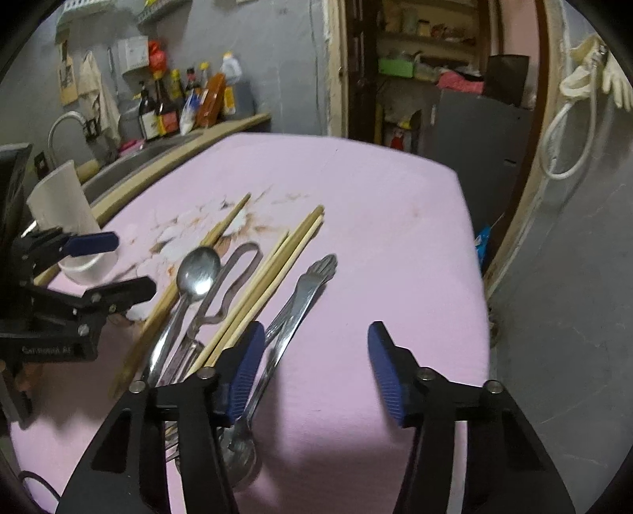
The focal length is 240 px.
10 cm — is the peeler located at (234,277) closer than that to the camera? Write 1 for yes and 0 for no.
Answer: 0
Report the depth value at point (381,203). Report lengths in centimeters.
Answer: 24.8 cm
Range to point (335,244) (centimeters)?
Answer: 20.6 cm
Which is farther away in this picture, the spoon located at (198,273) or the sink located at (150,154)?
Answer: the sink
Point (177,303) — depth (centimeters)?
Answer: 17.0 cm
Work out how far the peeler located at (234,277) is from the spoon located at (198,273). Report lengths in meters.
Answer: 0.030 m
